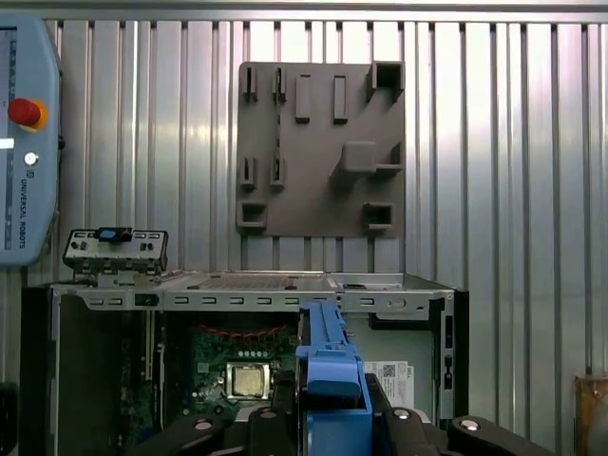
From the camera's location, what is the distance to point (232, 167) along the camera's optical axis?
18.60 inches

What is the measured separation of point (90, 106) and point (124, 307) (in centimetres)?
30.9

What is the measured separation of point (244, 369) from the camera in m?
0.445

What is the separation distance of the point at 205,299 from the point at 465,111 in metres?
0.396

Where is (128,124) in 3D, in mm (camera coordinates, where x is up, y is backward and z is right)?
(136, -472, -222)

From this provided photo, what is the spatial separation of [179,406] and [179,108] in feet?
1.172

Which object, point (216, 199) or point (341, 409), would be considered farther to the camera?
point (216, 199)

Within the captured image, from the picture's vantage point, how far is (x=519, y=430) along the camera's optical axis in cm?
47.4

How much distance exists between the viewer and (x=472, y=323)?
474 millimetres

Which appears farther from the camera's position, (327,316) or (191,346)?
(191,346)

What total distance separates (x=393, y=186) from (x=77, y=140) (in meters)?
0.403

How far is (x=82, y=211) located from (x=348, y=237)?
0.336 m

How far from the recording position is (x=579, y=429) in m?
0.471

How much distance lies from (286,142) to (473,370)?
37.1cm

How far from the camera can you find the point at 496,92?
0.480 meters

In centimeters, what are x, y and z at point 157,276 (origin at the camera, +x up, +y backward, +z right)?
(-4.1, -34.6, -13.6)

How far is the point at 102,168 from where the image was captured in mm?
471

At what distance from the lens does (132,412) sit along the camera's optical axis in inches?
17.58

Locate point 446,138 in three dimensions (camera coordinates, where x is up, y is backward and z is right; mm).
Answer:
(121, -478, 181)

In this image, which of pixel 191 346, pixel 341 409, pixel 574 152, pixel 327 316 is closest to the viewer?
pixel 341 409

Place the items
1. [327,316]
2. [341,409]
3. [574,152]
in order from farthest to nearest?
1. [574,152]
2. [327,316]
3. [341,409]

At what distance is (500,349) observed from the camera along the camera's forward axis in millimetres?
474
